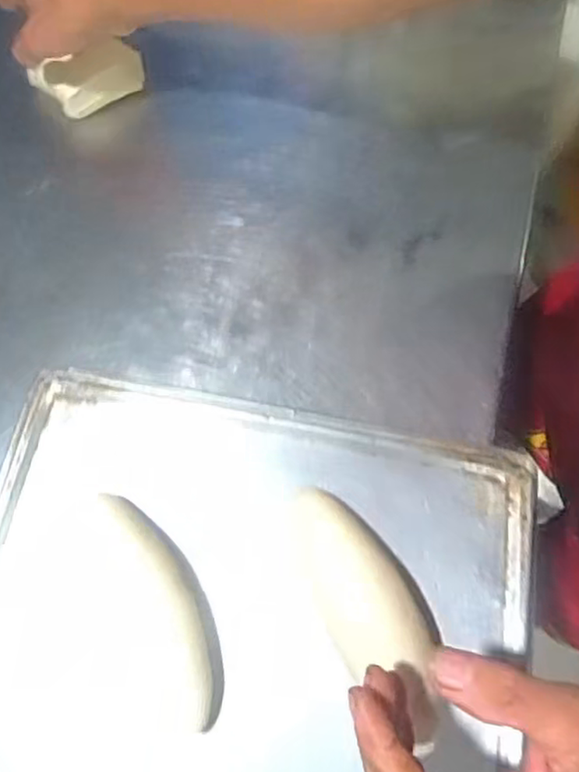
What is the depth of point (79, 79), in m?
0.55
